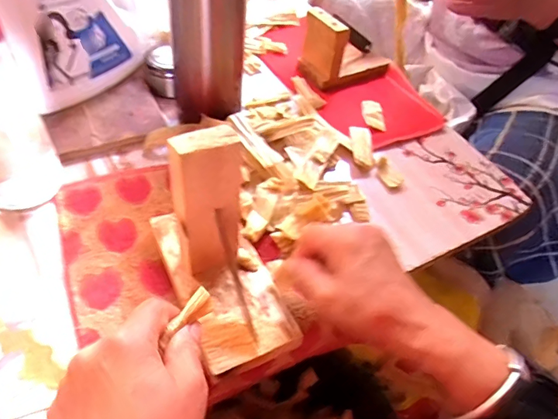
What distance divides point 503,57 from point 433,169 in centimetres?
29.2

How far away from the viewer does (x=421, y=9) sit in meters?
0.839

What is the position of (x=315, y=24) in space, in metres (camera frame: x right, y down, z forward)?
(0.043, -0.216, 0.519)

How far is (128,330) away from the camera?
246mm

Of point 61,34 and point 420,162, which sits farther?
point 420,162

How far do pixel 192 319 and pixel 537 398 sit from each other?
0.218 metres

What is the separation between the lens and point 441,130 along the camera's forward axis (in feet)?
1.734

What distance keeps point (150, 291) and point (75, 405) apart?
5.12 inches

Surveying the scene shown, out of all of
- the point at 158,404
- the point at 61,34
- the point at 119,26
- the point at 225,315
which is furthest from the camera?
the point at 119,26

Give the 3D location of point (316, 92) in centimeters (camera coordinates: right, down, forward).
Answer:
(4.5, -14.3, 54.1)

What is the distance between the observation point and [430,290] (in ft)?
1.890

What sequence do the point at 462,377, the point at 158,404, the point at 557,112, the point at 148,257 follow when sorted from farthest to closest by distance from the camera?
the point at 557,112, the point at 148,257, the point at 462,377, the point at 158,404

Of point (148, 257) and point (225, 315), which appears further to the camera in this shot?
point (148, 257)

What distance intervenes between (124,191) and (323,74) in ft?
0.899

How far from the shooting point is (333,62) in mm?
524

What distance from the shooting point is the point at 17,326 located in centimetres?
32.8

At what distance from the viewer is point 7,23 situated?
385mm

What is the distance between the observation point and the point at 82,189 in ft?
1.349

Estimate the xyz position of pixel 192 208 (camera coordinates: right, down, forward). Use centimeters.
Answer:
(-5.8, -0.1, 29.9)

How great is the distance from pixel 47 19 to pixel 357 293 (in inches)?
14.12

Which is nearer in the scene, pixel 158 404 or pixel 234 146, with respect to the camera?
pixel 158 404

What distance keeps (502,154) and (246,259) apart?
35.7cm

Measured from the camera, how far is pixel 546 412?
263mm
